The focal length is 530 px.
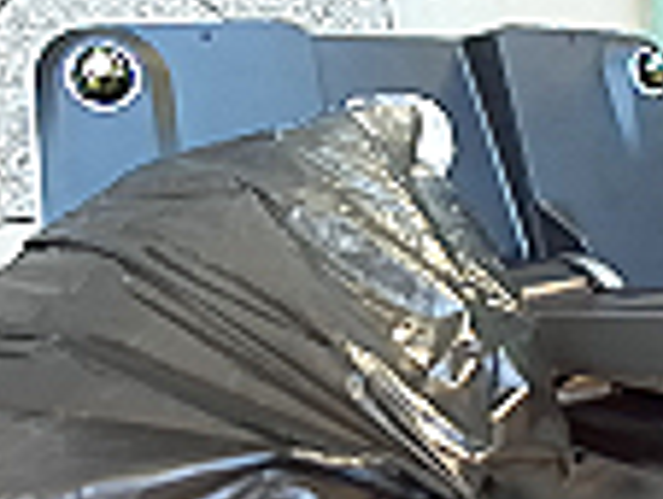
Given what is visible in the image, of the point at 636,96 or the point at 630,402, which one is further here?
the point at 636,96

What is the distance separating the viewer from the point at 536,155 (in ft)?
1.676

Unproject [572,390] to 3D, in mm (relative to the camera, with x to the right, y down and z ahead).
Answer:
(117, 68, 256)

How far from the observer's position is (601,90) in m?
0.546

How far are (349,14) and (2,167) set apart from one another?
0.504 m

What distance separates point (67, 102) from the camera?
15.68 inches

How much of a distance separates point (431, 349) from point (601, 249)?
44.7 cm

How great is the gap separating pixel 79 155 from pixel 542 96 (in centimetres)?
42.7

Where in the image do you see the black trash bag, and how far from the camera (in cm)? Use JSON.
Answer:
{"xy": [190, 319], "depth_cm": 13.7}

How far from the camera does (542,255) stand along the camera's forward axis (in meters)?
0.497

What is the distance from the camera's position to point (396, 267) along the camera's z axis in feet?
0.495

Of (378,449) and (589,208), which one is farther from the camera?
(589,208)

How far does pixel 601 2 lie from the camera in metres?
0.907

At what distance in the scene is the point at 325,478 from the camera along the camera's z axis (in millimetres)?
113

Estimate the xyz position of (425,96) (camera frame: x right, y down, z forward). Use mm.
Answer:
(95, -155, 533)

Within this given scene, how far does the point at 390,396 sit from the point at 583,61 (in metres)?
0.542

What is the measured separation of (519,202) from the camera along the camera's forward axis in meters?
0.512

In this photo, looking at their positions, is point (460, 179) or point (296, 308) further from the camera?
point (460, 179)
